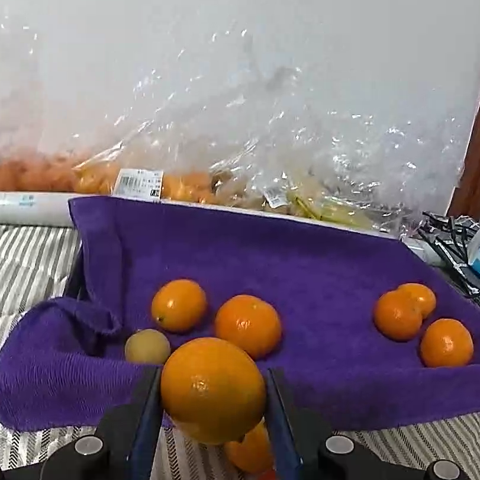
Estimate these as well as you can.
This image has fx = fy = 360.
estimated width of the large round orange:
30 mm
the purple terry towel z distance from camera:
327 mm
